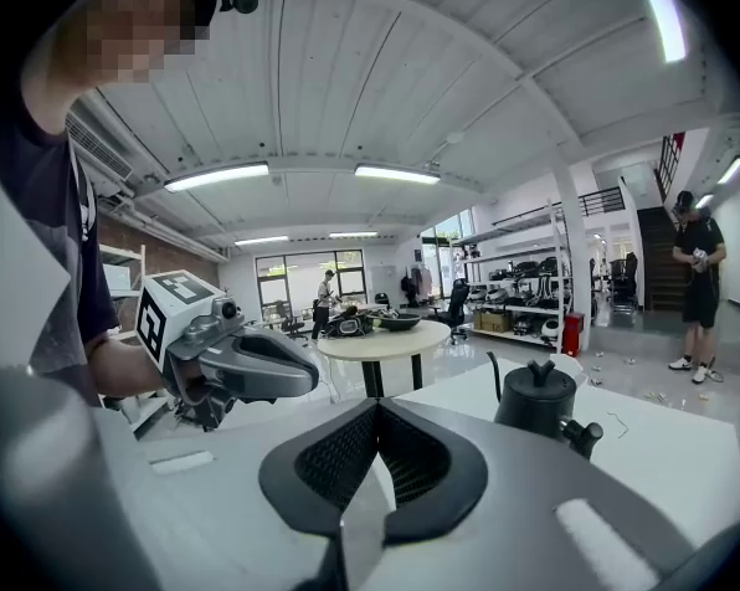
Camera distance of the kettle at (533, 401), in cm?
16.0 cm, roughly.
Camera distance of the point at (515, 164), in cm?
216.1 cm, roughly.
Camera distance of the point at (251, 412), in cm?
169.7 cm, roughly.
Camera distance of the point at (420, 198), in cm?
350.2 cm, roughly.
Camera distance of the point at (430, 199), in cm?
356.4 cm, roughly.
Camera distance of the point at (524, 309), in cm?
214.9 cm, roughly.
